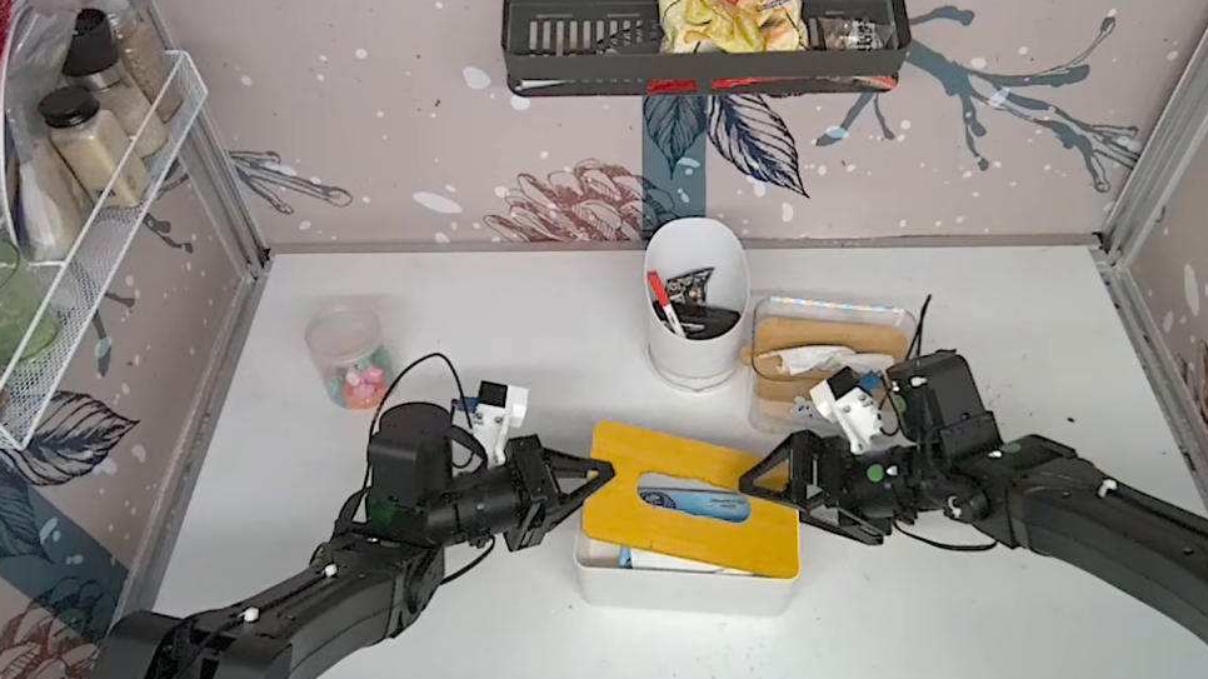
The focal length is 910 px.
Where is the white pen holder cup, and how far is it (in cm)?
(695, 269), 105.3 cm
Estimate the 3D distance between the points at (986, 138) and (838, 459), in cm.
60.5
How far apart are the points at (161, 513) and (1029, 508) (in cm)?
92.0
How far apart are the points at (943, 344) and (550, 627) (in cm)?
58.9
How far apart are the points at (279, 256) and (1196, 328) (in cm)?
119.2
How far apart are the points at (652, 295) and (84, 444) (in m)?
0.608
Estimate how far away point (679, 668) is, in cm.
87.2
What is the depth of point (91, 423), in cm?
94.1
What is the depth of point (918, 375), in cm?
73.0
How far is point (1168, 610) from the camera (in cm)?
53.6
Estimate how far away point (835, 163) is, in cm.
121.0
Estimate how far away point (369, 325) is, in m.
1.023
